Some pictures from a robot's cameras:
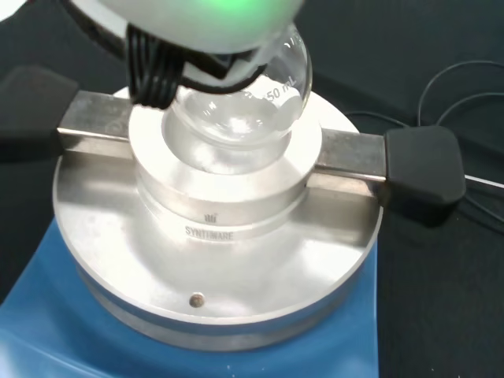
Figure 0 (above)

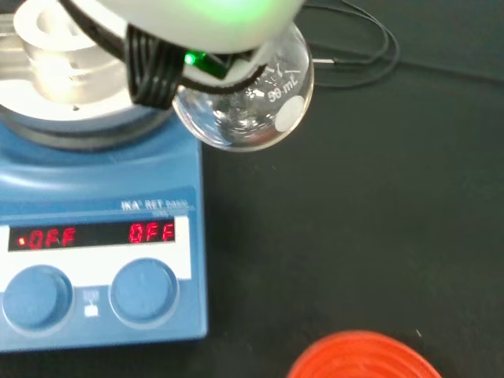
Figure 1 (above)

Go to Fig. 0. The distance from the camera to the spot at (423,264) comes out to 30.4 centimetres.
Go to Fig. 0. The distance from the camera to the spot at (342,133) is 20.8 centimetres.
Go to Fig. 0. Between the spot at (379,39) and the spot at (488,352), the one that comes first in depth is the spot at (488,352).
